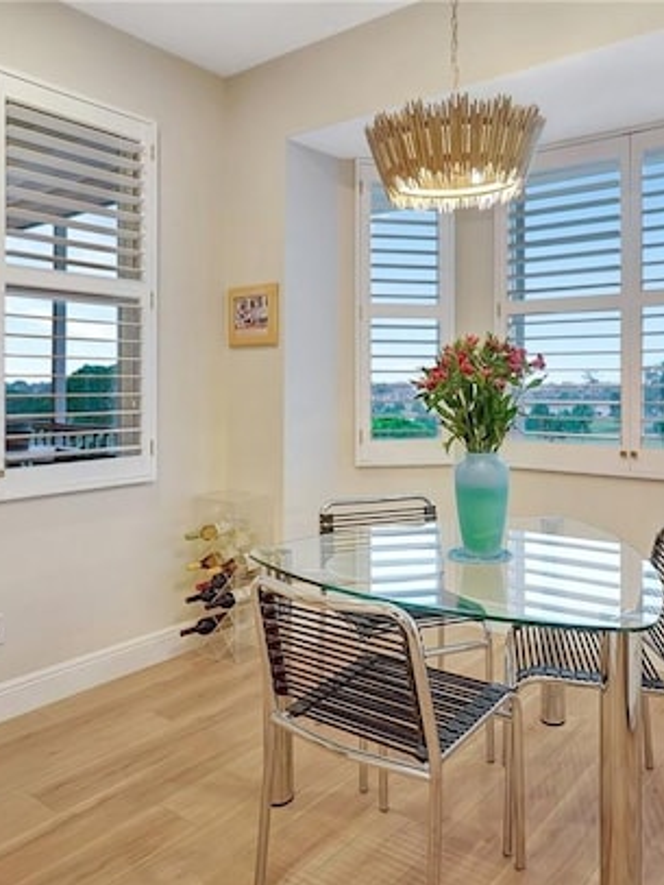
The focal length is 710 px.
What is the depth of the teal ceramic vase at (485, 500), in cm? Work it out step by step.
Edges: (482, 453), (482, 560)
True size ~ 32.8 cm
Size in pixels = 560 - 453 = 107 px
Distance from the camera = focal length * true size / size in pixels = 710 * 32.8 / 107 = 217.6 cm
